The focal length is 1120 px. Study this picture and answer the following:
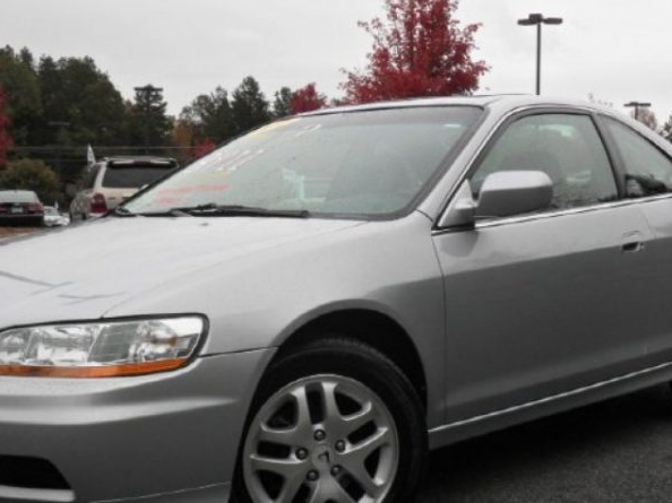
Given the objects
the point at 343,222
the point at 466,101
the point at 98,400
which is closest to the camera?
the point at 98,400

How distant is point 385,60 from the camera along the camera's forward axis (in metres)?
30.5

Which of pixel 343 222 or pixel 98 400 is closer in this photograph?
pixel 98 400

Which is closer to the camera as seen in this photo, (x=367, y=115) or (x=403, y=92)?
(x=367, y=115)

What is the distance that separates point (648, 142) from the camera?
533 centimetres

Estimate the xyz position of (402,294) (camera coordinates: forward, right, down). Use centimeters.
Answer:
(365, 21, 14)

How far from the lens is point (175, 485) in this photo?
3061mm

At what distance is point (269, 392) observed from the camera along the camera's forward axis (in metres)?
3.27

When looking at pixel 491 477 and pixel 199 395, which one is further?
pixel 491 477

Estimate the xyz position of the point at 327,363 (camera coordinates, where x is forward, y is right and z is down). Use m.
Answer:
(3.37, -0.03, 0.34)

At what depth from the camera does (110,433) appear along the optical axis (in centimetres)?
294

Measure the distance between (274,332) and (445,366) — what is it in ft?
2.64

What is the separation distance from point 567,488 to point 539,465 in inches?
14.7

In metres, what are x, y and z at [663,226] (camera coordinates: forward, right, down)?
(4.93, 1.42, -0.11)

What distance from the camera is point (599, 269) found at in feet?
14.6

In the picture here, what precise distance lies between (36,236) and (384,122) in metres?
1.44

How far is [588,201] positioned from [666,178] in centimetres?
78

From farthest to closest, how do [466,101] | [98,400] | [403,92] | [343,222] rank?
[403,92] > [466,101] > [343,222] > [98,400]

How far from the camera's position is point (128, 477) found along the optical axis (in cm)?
298

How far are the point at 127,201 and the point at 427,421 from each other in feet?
5.80

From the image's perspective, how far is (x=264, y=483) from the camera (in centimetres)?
331

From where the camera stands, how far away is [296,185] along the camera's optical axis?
4262mm

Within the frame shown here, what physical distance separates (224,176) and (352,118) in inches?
23.4
